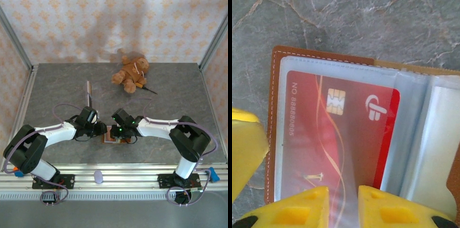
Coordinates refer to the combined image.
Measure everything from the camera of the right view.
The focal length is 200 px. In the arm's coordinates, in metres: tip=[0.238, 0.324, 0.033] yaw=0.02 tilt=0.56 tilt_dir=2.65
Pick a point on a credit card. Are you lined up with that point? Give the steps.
Credit card: at (336, 147)
Going straight down, the gripper lands at: (345, 194)
Gap right in the picture ≈ -0.005 m
Gap up in the picture ≈ 0.022 m
Picture right, in the arm's axes = (cos(yaw), sin(yaw)) = (cos(0.02), sin(0.02)) = (1.000, 0.020)
Picture up, in the arm's axes = (-sin(yaw), cos(yaw)) = (-0.020, 1.000)
Move = gap right · picture right + gap up · picture up = -0.005 · (1.000, 0.020) + 0.022 · (-0.020, 1.000) = (-0.005, 0.022) m
New position = tip + move = (0.238, 0.324) + (-0.005, 0.022) = (0.233, 0.346) m
Length of the move = √((-0.005)² + 0.022²) = 0.023 m
Lined up (within 0.02 m)? 0.023 ≥ 0.02, so no
